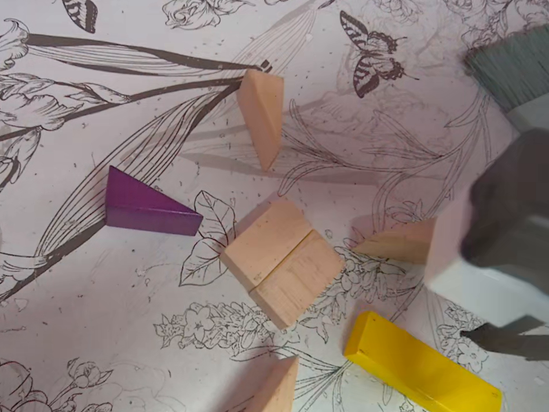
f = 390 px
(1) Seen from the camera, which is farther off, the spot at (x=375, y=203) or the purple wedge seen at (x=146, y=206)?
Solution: The spot at (x=375, y=203).
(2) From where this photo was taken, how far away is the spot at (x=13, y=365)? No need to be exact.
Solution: About 7 inches.
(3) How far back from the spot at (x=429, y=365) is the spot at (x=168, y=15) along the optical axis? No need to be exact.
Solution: About 3 inches.
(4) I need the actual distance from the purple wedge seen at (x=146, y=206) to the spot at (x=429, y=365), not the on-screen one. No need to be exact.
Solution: About 8 inches.
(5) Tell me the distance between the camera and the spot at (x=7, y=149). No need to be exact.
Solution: About 9 inches.
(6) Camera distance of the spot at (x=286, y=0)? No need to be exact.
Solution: About 15 inches.
